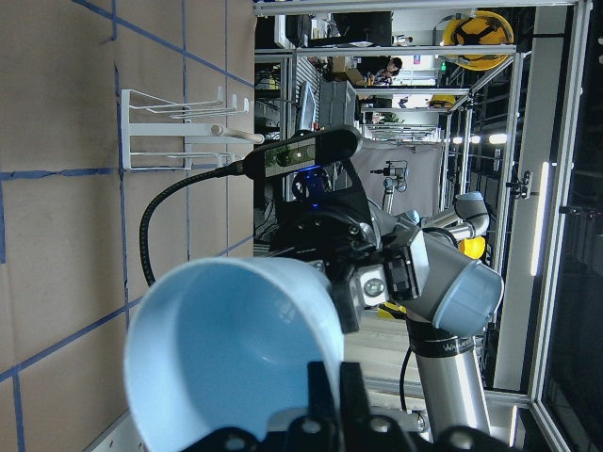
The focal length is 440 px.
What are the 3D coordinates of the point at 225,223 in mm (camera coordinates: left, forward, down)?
(220, 1204, -5)

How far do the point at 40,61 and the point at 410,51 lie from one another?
1546 millimetres

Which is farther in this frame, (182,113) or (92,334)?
(182,113)

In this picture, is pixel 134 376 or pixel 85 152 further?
pixel 85 152

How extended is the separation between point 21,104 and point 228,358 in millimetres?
502

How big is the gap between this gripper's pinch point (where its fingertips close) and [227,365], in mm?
54

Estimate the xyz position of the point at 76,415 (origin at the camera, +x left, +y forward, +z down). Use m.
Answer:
(0.346, 0.657, 0.288)

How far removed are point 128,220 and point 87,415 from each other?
318mm

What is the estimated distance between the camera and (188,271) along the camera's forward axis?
15.0cm

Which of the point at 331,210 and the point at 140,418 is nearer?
the point at 140,418

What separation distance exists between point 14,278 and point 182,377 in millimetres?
477

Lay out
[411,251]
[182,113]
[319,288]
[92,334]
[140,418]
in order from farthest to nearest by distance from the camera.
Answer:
[182,113], [92,334], [411,251], [319,288], [140,418]

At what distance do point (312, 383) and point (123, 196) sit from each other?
685 millimetres

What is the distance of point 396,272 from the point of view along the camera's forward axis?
0.213 meters

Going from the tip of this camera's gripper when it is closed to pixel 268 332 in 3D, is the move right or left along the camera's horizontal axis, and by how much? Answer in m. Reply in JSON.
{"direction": "left", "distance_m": 0.029}

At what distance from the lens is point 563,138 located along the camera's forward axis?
4.064 ft

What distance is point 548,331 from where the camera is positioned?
1372 millimetres

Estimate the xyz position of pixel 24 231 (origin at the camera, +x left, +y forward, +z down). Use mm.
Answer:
(352, 543, 7)

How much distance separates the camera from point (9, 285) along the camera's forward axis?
0.526m

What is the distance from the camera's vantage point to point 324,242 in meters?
0.287

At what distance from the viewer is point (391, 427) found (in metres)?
0.112

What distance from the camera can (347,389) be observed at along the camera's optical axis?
135mm

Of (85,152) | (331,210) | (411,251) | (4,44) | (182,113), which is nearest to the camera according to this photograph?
(411,251)

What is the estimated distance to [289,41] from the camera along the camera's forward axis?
6.411 ft

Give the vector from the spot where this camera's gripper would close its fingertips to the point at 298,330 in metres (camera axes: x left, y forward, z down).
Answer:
(0.015, 0.040, -0.011)

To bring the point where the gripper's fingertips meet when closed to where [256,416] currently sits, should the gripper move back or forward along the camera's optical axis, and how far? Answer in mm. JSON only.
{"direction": "forward", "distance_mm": 23}

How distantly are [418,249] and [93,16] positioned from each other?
0.634 m
